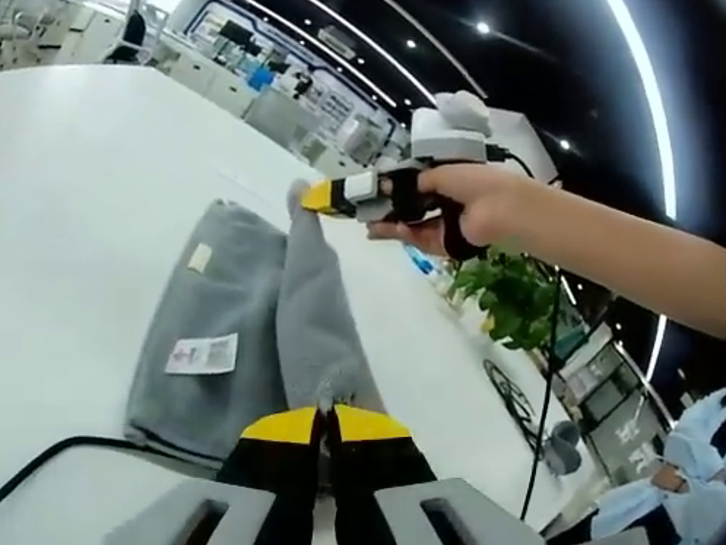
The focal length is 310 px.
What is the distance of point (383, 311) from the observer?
1.700ft

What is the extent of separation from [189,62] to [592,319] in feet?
12.558

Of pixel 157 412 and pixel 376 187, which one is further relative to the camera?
pixel 376 187

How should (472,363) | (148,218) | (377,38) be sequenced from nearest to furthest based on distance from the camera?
(148,218)
(472,363)
(377,38)

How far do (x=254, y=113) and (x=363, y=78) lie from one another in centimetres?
428.8

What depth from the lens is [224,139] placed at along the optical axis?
0.621 metres

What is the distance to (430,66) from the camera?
13.282 ft

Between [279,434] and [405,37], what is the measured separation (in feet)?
16.982

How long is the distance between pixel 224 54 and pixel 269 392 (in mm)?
6340

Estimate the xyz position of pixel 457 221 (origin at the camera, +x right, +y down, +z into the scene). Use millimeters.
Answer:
(81, -43, 254)

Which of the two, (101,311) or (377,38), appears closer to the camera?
(101,311)

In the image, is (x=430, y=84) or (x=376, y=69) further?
(x=376, y=69)

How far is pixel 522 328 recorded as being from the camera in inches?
28.34

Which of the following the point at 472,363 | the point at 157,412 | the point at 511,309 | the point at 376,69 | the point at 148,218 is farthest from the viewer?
the point at 376,69

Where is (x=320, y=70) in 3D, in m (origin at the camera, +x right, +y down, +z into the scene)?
(-0.776, -4.071, 5.278)

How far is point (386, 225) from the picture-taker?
0.925ft

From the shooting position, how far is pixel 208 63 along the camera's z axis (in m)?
2.040

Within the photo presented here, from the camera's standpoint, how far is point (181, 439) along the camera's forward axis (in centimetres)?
13.4

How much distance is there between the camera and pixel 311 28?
476.2cm

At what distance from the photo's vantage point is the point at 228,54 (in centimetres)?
433.3

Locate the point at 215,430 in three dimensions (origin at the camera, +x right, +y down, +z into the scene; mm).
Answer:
(-88, 98, 157)

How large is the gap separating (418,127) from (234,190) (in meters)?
0.324

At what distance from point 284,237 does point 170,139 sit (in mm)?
275
